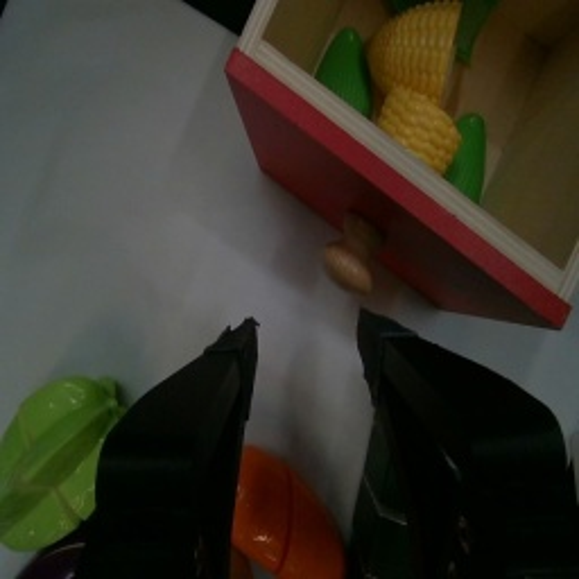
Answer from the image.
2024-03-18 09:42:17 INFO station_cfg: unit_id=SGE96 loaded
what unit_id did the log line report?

The unit_id is SGE96.

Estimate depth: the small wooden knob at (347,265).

Around 5.2 inches.

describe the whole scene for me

Two black gripper fingers reach in from the bottom of a dim view over a pale surface. At the upper right is an open wooden drawer with a red front and a round knob, holding yellow and green toy corn. A shiny green leafy toy and an orange toy piece lie near the bottom.

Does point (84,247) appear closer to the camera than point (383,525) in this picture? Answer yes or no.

no

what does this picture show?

A black two-fingered gripper over a pale surface, facing a red-fronted wooden drawer with toy corn inside.

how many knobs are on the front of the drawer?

There is one knob on the drawer front.

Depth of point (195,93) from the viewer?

7.1 inches.

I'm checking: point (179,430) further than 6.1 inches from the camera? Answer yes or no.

no

